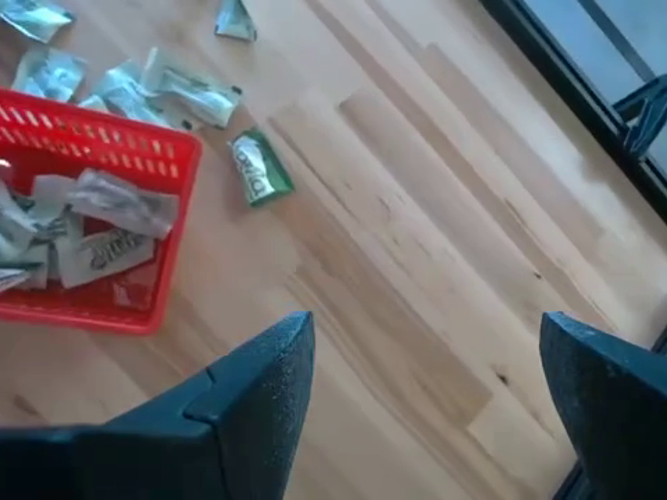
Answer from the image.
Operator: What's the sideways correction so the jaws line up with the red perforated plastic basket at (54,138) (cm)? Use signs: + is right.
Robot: -20.5
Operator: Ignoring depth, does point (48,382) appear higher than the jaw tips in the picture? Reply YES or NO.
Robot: NO
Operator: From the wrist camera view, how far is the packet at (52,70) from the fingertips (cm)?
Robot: 31.7
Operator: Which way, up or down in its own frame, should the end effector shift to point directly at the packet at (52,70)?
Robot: up
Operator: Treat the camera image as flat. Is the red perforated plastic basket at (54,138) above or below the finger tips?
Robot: above
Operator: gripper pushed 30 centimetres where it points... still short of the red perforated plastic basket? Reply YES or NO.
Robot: NO
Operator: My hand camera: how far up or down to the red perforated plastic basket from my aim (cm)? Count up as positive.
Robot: 2.6
